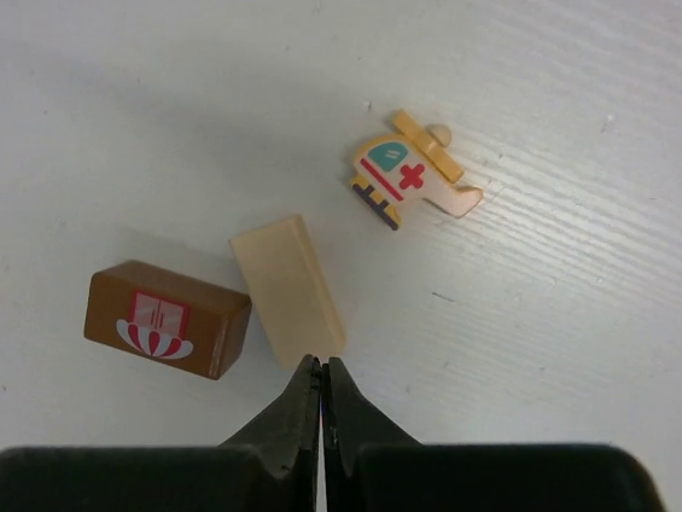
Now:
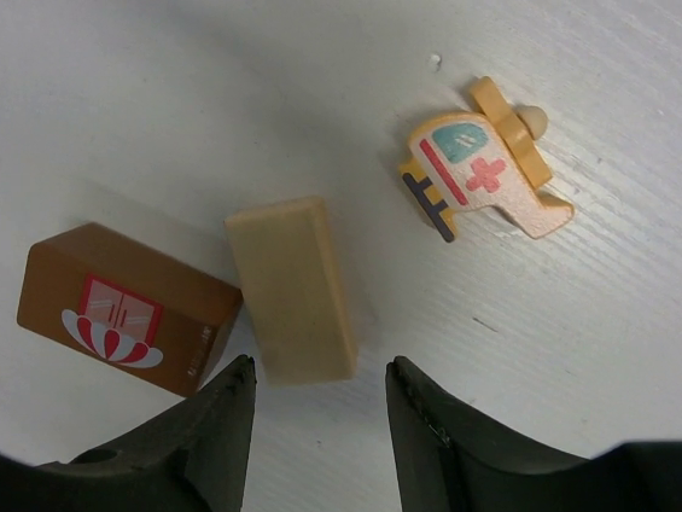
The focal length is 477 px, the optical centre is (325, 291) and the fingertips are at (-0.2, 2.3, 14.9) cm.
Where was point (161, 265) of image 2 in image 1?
[186, 281]
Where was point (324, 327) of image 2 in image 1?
[313, 313]
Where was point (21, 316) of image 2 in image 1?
[86, 331]
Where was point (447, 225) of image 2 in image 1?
[391, 217]
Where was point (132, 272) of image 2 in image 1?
[165, 286]
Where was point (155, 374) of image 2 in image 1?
[188, 363]
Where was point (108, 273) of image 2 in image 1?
[147, 286]
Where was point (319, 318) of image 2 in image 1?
[308, 306]
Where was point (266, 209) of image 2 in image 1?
[258, 229]
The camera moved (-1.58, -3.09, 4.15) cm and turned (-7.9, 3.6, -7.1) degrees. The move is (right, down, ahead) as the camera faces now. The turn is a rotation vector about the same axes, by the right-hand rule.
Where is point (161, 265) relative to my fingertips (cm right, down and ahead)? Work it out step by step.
Match in image 1: (186, 281)
Lens distortion: small
Corrected for the turn = (186, 281) rotated by (7.9, -3.6, 7.1) degrees = (157, 194)
Shift in y = 194 - 265 = -71 px
Pixels from centre = 194 - 291 = -97 px
Depth = (focal length * move down - pixels from centre * move ahead) / shift = (477 * (-3.09) - (-97) * 4.15) / (-71) = (-1473.93 - (-402.55)) / (-71) = -1071.38 / (-71) = 15.1 cm
Right of the camera = (x - centre x) * depth / focal length = (161 - 325) * 15.1 / 477 = -5.2 cm
Down from the camera = (y - centre y) * depth / focal length = (265 - 291) * 15.1 / 477 = -0.8 cm
From the fingertips = (right, down, depth) - fingertips = (-5.2, -0.8, 15.1) - (-0.2, 2.3, 14.9) = (-5.0, -3.1, 0.2) cm
Would closing now pinch that exact spot? no
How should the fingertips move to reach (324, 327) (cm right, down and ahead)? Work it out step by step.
Match in image 1: (313, 313)
Lens distortion: small
Corrected for the turn = (313, 313) rotated by (7.9, -3.6, 7.1) degrees = (284, 244)
Shift in y = 244 - 327 = -83 px
Pixels from centre = 244 - 291 = -47 px
Depth = (focal length * move down - pixels from centre * move ahead) / shift = (477 * (-3.09) - (-47) * 4.15) / (-83) = (-1473.93 - (-195.05)) / (-83) = -1278.88 / (-83) = 15.4 cm
Right of the camera = (x - centre x) * depth / focal length = (324 - 325) * 15.4 / 477 = 0.0 cm
Down from the camera = (y - centre y) * depth / focal length = (327 - 291) * 15.4 / 477 = 1.2 cm
From the fingertips = (right, down, depth) - fingertips = (0.0, 1.2, 15.4) - (-0.2, 2.3, 14.9) = (0.2, -1.1, 0.5) cm
Would closing now pinch that exact spot? maybe
